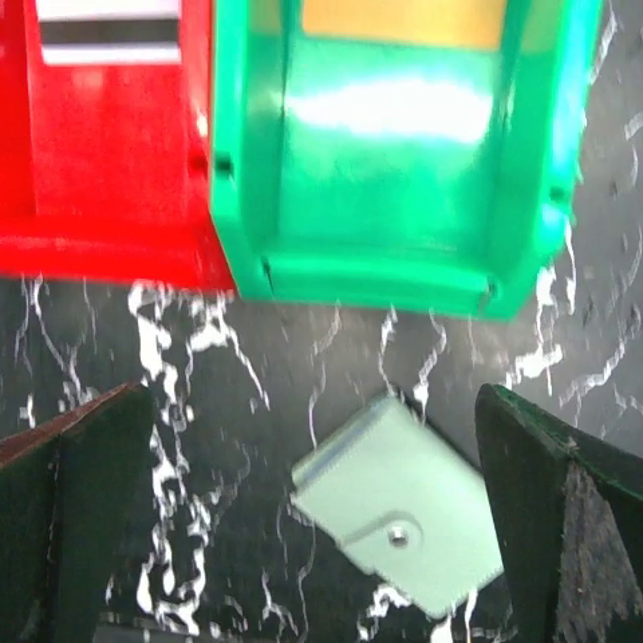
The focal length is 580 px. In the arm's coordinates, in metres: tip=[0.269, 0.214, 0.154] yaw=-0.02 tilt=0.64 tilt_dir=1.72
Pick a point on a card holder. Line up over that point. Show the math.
Card holder: pixel (387, 492)
Going straight down, the gripper lands at: (349, 308)
Offset right in the image ≈ 0.018 m
Offset up in the image ≈ -0.099 m
Image right, in the arm's axes = (cos(yaw), sin(yaw)) = (cos(-0.02), sin(-0.02)) = (1.000, -0.020)
Image up, in the arm's axes = (-sin(yaw), cos(yaw)) = (0.020, 1.000)
Move = offset right × image right + offset up × image up = 0.018 × (1.000, -0.020) + (-0.099) × (0.020, 1.000) = (0.016, -0.099) m
Goal = tip + move = (0.269, 0.214) + (0.016, -0.099) = (0.285, 0.115) m
Length of the move = √(0.016² + (-0.099)²) = 0.100 m
Lined up before moving (within 0.02 m)? 0.100 ≥ 0.02, so no
